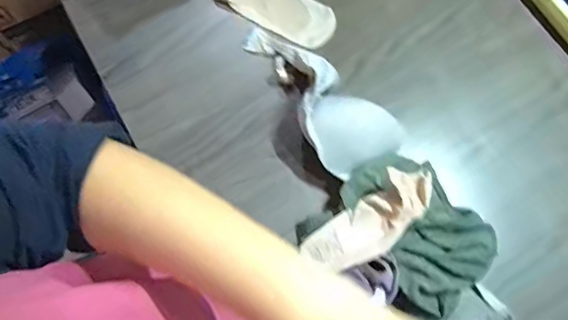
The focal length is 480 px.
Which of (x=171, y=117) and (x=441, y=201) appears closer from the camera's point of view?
(x=441, y=201)

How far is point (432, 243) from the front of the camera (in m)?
0.539

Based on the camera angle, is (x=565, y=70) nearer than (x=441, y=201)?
No

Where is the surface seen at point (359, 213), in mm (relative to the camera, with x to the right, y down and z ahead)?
(86, 61, 553)

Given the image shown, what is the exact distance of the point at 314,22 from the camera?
70.7 centimetres

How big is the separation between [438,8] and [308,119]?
29.4 cm

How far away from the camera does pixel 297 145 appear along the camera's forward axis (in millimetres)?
652

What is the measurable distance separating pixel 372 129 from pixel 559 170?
0.270 meters

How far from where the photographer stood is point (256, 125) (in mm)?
662

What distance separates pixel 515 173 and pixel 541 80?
0.140 m

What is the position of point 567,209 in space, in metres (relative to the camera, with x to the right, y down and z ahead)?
(0.369, 0.064, 0.632)

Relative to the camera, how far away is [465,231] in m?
0.536

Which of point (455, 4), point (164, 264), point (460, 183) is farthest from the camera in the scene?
point (455, 4)

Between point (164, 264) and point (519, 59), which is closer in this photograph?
point (164, 264)

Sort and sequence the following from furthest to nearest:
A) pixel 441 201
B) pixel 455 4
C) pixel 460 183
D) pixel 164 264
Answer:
pixel 455 4 → pixel 460 183 → pixel 441 201 → pixel 164 264

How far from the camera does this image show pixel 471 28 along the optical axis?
27.47 inches

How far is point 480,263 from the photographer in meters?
0.534

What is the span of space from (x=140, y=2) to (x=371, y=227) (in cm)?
47.6

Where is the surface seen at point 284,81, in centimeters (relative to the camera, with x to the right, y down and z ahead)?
(0.1, -10.9, 66.3)

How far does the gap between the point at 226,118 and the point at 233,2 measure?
0.180 meters

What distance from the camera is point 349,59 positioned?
69.9cm

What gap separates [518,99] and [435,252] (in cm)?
27.7

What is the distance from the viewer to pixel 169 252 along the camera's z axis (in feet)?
0.921
